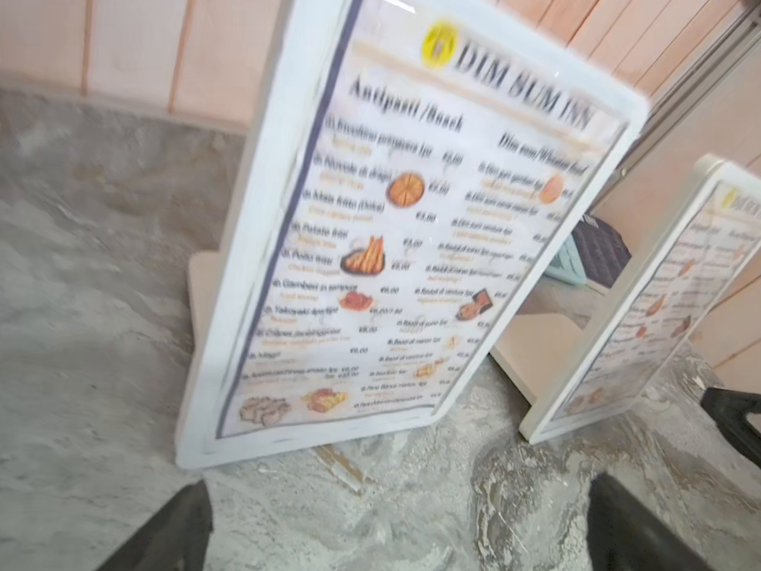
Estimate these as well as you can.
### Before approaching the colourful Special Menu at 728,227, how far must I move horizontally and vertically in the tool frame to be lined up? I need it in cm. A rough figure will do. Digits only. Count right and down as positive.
22, 3

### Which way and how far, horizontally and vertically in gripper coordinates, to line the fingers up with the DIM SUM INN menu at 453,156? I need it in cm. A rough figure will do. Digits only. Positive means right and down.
2, -5

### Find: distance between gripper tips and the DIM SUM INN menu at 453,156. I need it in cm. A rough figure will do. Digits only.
11

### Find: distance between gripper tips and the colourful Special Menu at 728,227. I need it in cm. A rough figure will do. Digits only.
30

